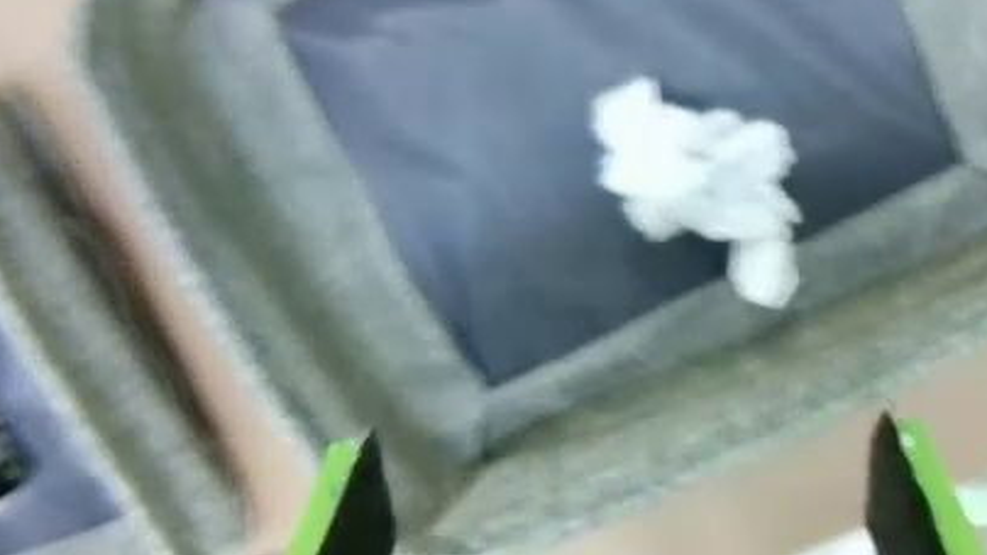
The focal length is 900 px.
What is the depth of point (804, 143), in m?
0.315
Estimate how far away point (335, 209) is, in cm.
31.9
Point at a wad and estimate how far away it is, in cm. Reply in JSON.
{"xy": [704, 179], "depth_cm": 28.7}
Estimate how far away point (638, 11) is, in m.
0.306
